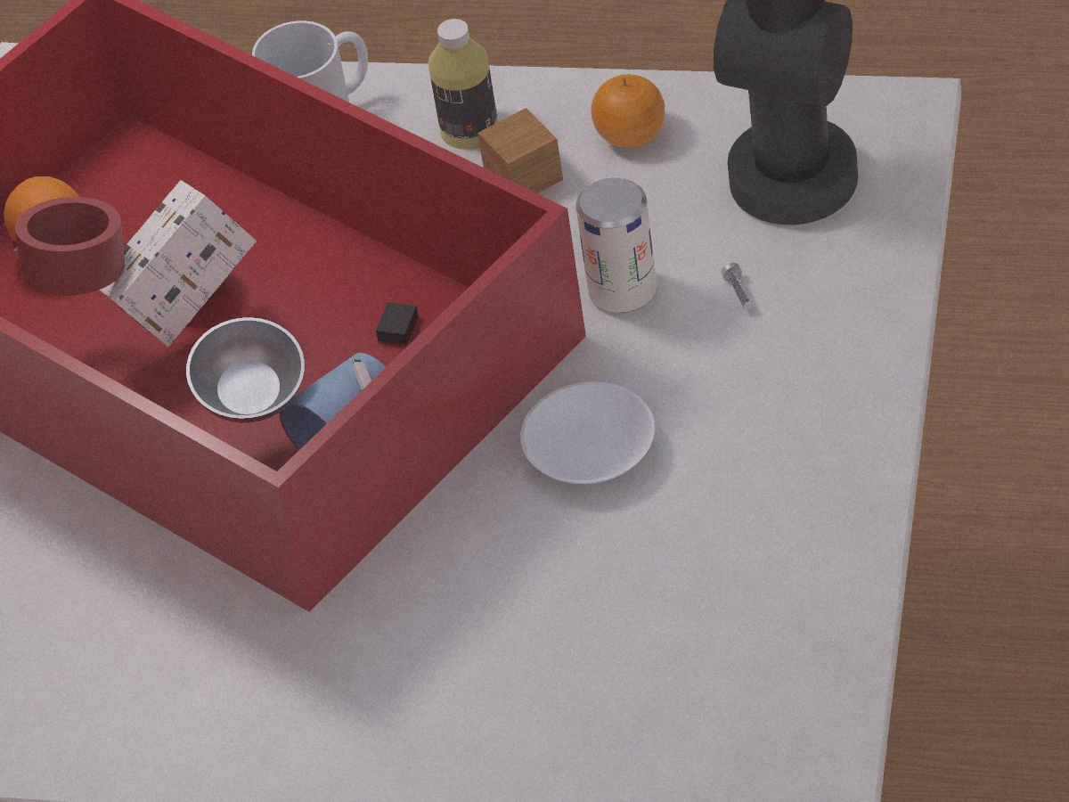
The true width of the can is 0.2 ft.
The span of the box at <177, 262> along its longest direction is 0.4 ft.
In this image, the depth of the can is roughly 10.7 ft.
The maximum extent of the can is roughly 0.4 ft.
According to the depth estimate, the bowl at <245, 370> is 10.6 ft from the camera.
